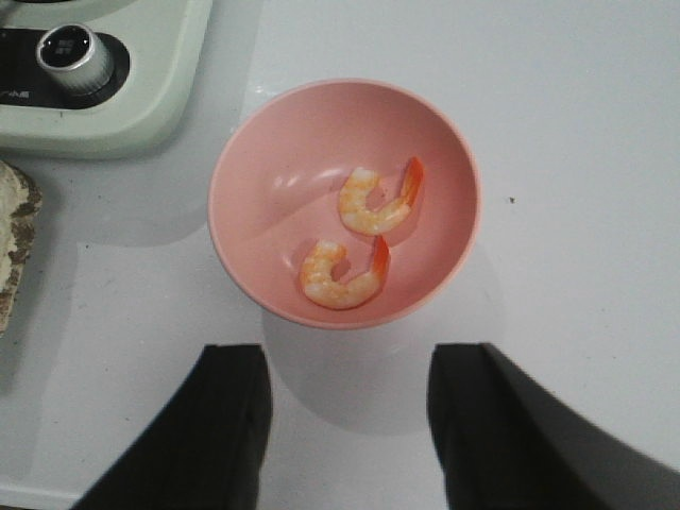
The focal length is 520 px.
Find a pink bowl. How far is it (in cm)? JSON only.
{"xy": [282, 170], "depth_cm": 30.0}
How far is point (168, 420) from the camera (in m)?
0.083
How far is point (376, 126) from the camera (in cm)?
29.6
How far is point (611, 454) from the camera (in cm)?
7.2
